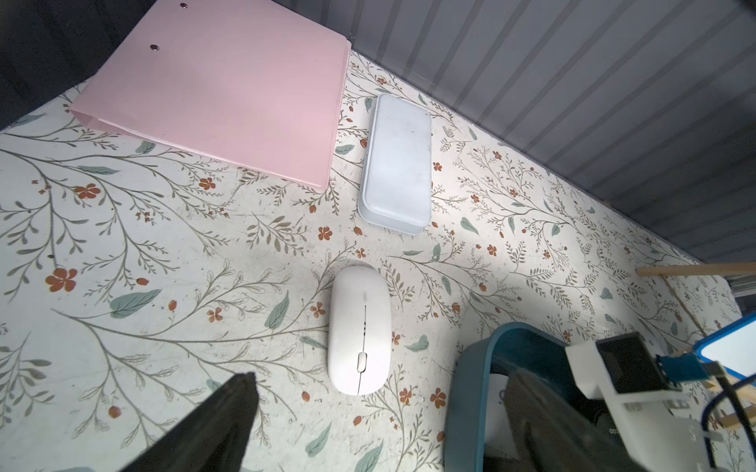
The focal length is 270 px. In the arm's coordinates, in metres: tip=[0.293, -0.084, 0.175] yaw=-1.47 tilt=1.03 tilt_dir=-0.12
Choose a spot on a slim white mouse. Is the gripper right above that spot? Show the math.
Slim white mouse: pixel (360, 299)
Going straight down, the gripper lands at: (312, 394)
Error right in the image ≈ 0.031 m
Error up in the image ≈ 0.072 m
Image right, in the arm's axes = (cos(yaw), sin(yaw)) = (cos(-1.47), sin(-1.47)) = (0.101, -0.995)
Image up, in the arm's axes = (-sin(yaw), cos(yaw)) = (0.995, 0.101)
Move = error right · image right + error up · image up = 0.031 · (0.101, -0.995) + 0.072 · (0.995, 0.101) = (0.075, -0.024) m
Goal = tip + move = (0.293, -0.084) + (0.075, -0.024) = (0.368, -0.108) m
Length of the move = √(0.075² + (-0.024)²) = 0.079 m
Lined up (within 0.02 m)? 0.079 ≥ 0.02, so no
